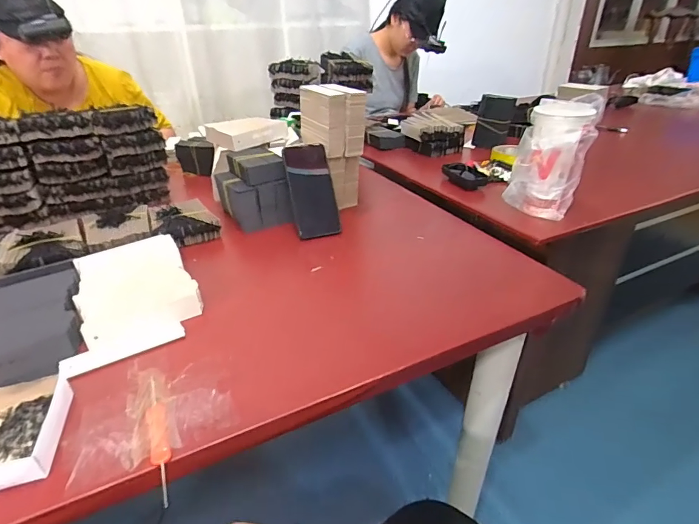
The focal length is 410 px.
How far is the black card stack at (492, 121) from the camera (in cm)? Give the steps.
Opposite edges: (499, 95), (489, 149)
Physical size parallel to the image plane ≈ 13.7 cm
Apparent size = √((499 − 489)² + (149 − 95)²) = 55 px
Distance from the camera = focal length × physical size / apparent size = 410 × 13.7 / 55 = 102.1 cm
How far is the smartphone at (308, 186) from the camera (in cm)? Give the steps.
Opposite edges: (303, 144), (319, 238)
Physical size parallel to the image plane ≈ 16.4 cm
Apparent size = √((319 − 303)² + (238 − 144)²) = 95 px
Distance from the camera = focal length × physical size / apparent size = 410 × 16.4 / 95 = 70.8 cm
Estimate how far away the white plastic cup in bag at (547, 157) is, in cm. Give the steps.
Opposite edges: (586, 94), (539, 218)
Physical size parallel to the image plane ≈ 21.6 cm
Apparent size = √((586 − 539)² + (218 − 94)²) = 133 px
Distance from the camera = focal length × physical size / apparent size = 410 × 21.6 / 133 = 66.6 cm
